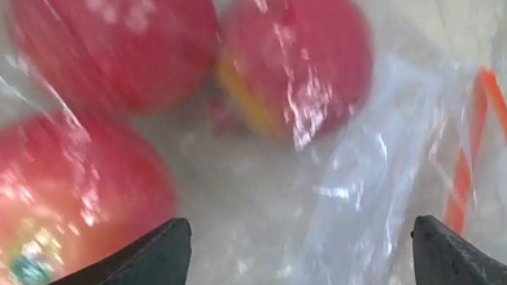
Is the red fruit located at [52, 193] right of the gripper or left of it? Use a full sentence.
The side of the gripper that the red fruit located at [52, 193] is on is the left.

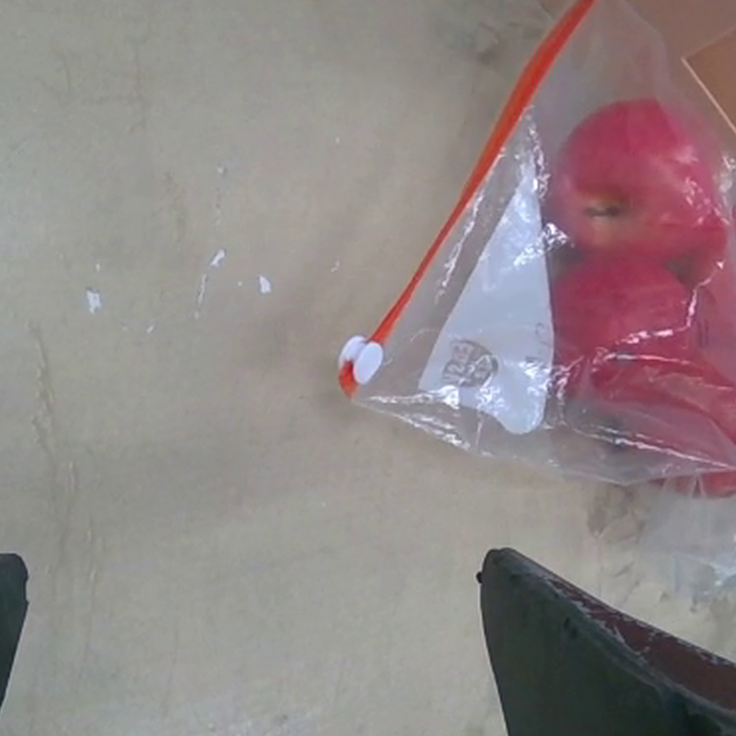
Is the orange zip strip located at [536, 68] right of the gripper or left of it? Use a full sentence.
The side of the gripper that the orange zip strip located at [536, 68] is on is the right.

